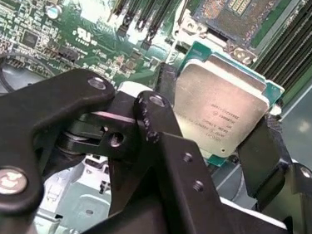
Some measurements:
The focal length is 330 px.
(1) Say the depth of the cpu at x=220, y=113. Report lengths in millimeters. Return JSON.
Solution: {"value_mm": 145}
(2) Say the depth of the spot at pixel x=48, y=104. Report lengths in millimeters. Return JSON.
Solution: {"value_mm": 89}
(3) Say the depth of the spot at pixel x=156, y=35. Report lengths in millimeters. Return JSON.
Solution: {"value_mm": 268}
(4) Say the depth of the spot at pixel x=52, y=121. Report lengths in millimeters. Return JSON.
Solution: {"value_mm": 86}
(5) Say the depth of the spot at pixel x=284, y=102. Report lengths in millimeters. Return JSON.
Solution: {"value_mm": 291}
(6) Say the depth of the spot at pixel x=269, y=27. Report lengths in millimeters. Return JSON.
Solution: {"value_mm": 253}
